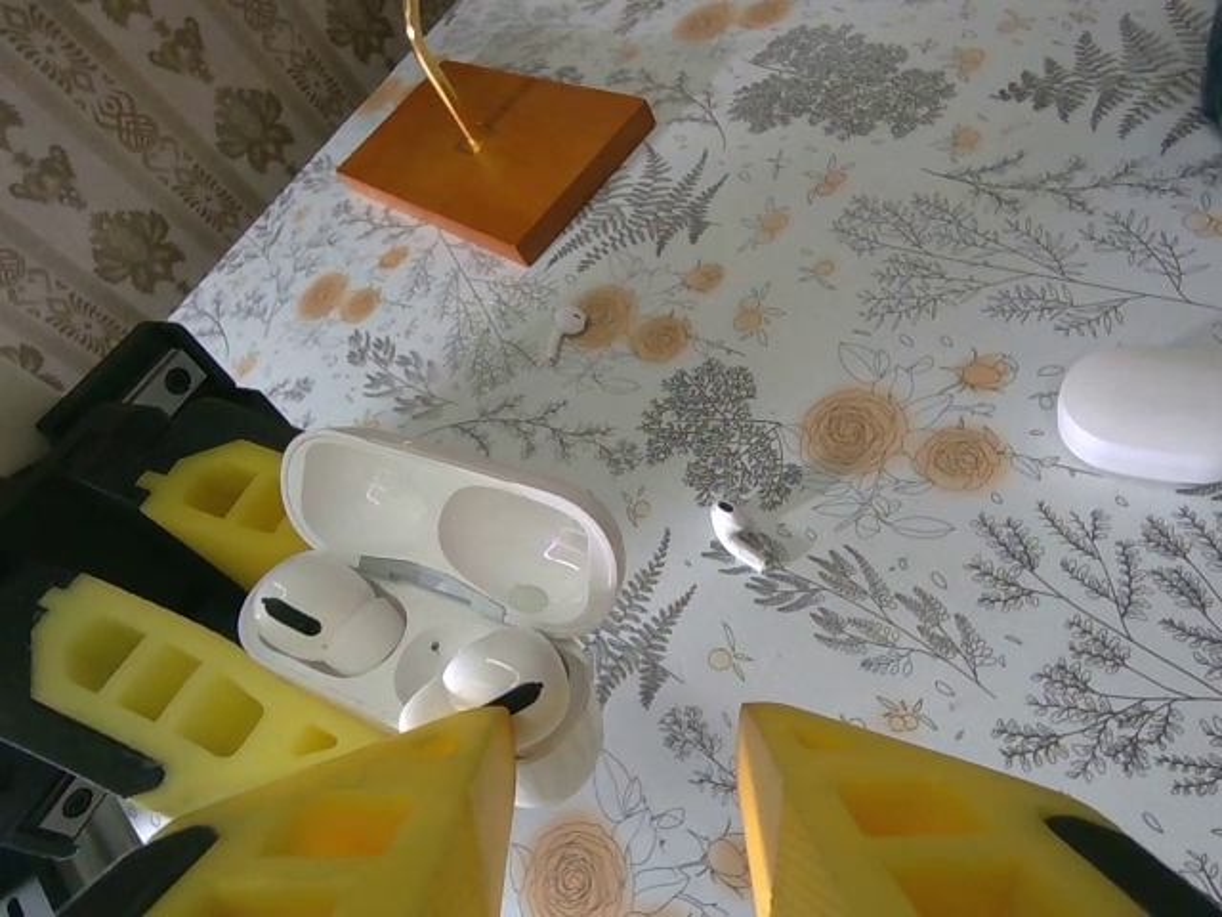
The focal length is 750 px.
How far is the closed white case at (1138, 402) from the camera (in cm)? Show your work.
Real size ≈ 4.3 cm
Edges: (1138, 348), (1138, 478)
Apparent size = 478 − 348 = 130 px
Depth = focal length × real size ÷ apparent size = 750 × 4.3 ÷ 130 = 24.8 cm
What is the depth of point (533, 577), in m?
0.109
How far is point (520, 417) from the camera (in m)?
0.370
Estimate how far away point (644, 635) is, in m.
0.289
